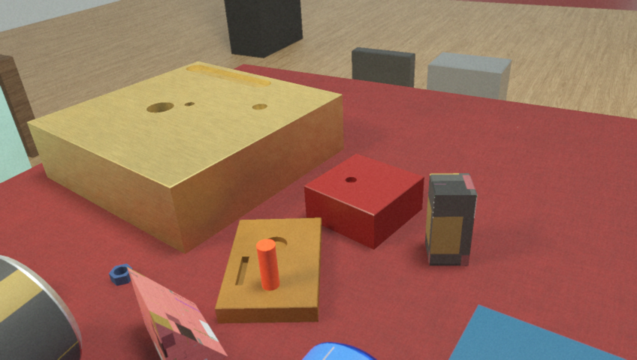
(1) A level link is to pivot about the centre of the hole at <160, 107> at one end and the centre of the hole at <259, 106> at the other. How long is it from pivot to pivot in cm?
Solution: 9 centimeters.
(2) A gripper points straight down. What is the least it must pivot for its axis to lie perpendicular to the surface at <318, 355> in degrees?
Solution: 32 deg.
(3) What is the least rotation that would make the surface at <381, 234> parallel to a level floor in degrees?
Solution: 90 deg.
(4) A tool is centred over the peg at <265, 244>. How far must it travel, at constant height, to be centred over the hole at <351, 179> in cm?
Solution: 10 centimeters.
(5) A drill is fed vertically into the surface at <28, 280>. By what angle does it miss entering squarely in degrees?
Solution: 34 deg.
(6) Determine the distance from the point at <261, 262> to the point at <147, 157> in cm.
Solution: 13 centimeters.
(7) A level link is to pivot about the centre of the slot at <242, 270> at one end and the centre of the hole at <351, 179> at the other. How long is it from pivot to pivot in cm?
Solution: 10 centimeters.
